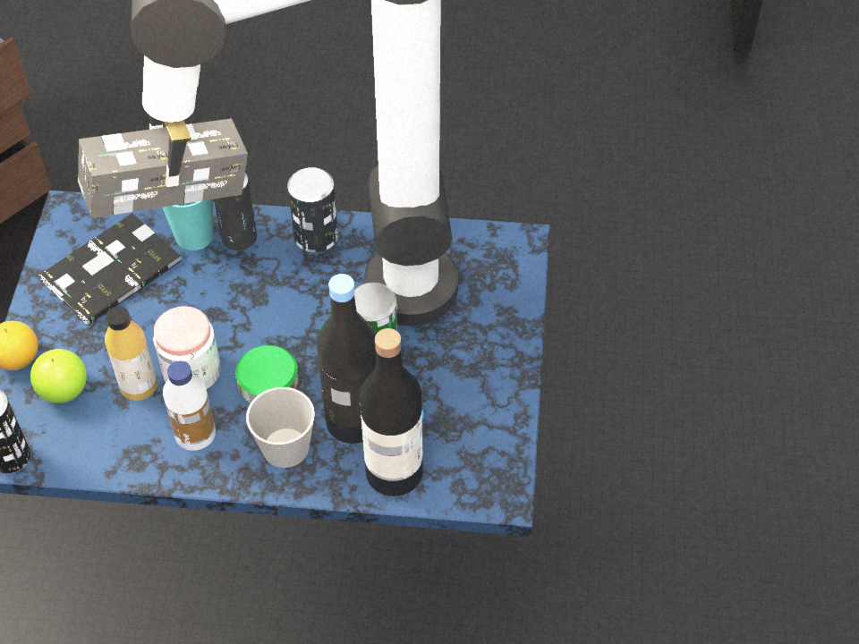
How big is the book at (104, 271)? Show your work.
Physical size ≈ 17.1 cm
Endpoints: (63, 300), (157, 235)
Apparent size = √((157 - 63)² + (300 - 235)²) = 114 px
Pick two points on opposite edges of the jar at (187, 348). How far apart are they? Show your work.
Physical size ≈ 7.9 cm
Endpoints: (157, 355), (216, 342)
Apparent size = √((216 - 157)² + (355 - 342)²) = 60 px
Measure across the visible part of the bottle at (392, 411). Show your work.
Physical size ≈ 7.5 cm
Endpoints: (360, 413), (422, 411)
Apparent size = √((422 - 360)² + (413 - 411)²) = 62 px
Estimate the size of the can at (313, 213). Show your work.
Physical size ≈ 13.0 cm
Endpoints: (308, 168), (319, 252)
Apparent size = √((319 - 308)² + (252 - 168)²) = 85 px
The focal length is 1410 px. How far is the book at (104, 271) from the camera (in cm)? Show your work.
Depth = focal length × physical size / apparent size = 1410 × 17.1 / 114 = 211.5 cm
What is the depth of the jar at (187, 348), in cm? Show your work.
Depth = focal length × physical size / apparent size = 1410 × 7.9 / 60 = 185.7 cm
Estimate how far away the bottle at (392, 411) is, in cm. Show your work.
Depth = focal length × physical size / apparent size = 1410 × 7.5 / 62 = 170.6 cm
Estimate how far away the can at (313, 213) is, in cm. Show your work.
Depth = focal length × physical size / apparent size = 1410 × 13.0 / 85 = 215.6 cm
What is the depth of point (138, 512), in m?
2.581
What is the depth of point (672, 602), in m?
2.469
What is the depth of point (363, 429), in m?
1.767
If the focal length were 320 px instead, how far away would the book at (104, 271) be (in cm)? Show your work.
Depth = focal length × physical size / apparent size = 320 × 17.1 / 114 = 48.0 cm
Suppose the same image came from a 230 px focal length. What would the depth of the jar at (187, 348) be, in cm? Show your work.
Depth = focal length × physical size / apparent size = 230 × 7.9 / 60 = 30.3 cm
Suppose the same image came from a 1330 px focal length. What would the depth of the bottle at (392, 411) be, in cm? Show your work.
Depth = focal length × physical size / apparent size = 1330 × 7.5 / 62 = 160.9 cm
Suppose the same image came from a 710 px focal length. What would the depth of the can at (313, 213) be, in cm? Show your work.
Depth = focal length × physical size / apparent size = 710 × 13.0 / 85 = 108.6 cm
